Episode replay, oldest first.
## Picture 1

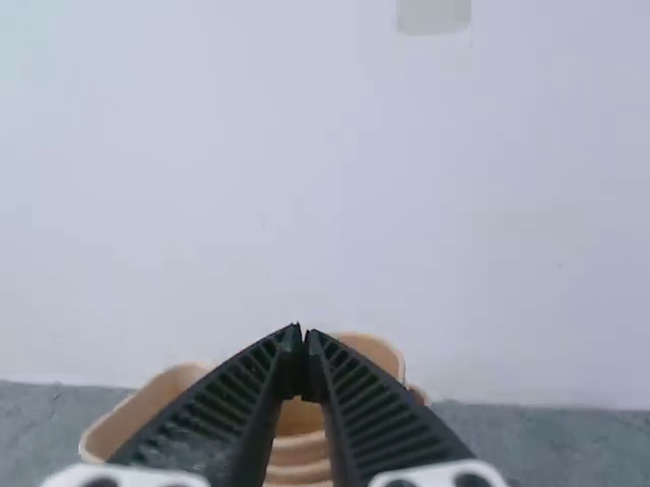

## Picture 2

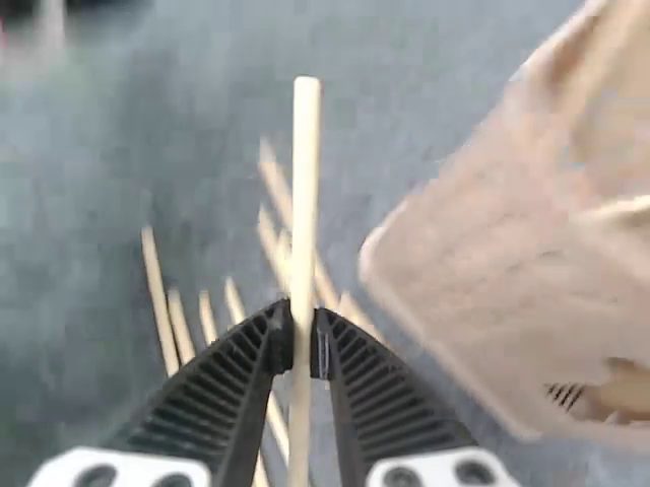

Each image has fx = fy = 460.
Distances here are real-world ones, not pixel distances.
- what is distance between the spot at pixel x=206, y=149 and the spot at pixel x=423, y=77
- 156 millimeters
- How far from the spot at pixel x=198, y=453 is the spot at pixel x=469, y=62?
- 320 millimeters
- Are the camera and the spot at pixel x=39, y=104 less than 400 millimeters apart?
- yes
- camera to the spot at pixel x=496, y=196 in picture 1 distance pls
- 415 millimeters
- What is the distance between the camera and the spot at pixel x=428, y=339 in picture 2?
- 253 millimeters
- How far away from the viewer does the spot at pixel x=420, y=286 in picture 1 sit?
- 457 millimeters
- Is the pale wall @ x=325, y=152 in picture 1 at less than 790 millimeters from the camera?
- yes
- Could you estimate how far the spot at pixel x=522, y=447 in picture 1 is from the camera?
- 387 millimeters
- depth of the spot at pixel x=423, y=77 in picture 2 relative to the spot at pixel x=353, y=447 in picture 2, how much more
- 233 millimeters
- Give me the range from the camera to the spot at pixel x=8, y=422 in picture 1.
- 461 millimeters
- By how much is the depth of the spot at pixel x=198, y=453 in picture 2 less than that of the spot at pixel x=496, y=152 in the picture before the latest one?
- 321 millimeters
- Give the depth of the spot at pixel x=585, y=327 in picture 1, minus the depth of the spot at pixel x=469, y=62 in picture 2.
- 118 millimeters
